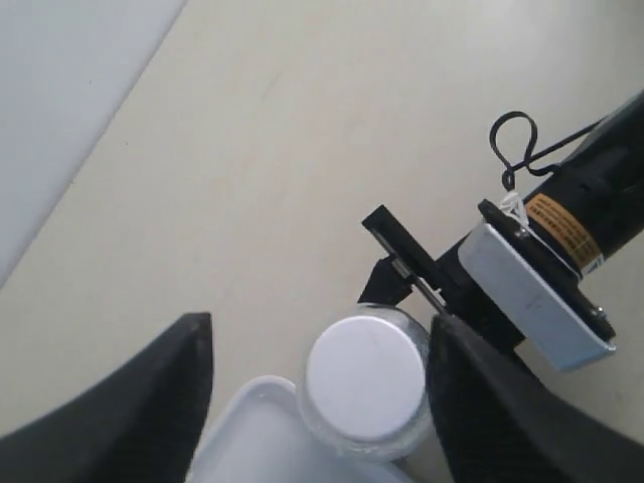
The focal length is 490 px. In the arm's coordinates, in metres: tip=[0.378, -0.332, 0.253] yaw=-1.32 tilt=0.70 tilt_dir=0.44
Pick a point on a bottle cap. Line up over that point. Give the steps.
Bottle cap: at (364, 375)
Going straight down, the gripper lands at: (347, 360)
Gap right in the picture ≈ 0.005 m
Gap up in the picture ≈ -0.004 m
Picture right, in the arm's axes = (cos(yaw), sin(yaw)) = (cos(-1.32), sin(-1.32)) = (0.248, -0.969)
Picture up, in the arm's axes = (-sin(yaw), cos(yaw)) = (0.969, 0.248)
Move = gap right × picture right + gap up × picture up = 0.005 × (0.248, -0.969) + (-0.004) × (0.969, 0.248) = (-0.003, -0.006) m
New position = tip + move = (0.378, -0.332) + (-0.003, -0.006) = (0.375, -0.338) m
Distance to move = √((-0.003)² + (-0.006)²) = 0.007 m
Lined up already (within 0.02 m)? 0.007 < 0.02, so yes
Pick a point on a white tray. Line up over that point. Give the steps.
White tray: at (253, 438)
Going straight down, the gripper lands at: (347, 360)
Gap right in the picture ≈ -0.095 m
Gap up in the picture ≈ -0.044 m
Picture right, in the arm's axes = (cos(yaw), sin(yaw)) = (cos(-1.32), sin(-1.32)) = (0.248, -0.969)
Picture up, in the arm's axes = (-sin(yaw), cos(yaw)) = (0.969, 0.248)
Move = gap right × picture right + gap up × picture up = -0.095 × (0.248, -0.969) + (-0.044) × (0.969, 0.248) = (-0.066, 0.081) m
New position = tip + move = (0.378, -0.332) + (-0.066, 0.081) = (0.312, -0.251) m
Distance to move = √((-0.066)² + 0.081²) = 0.104 m
Lined up already (within 0.02 m)? 0.104 ≥ 0.02, so no
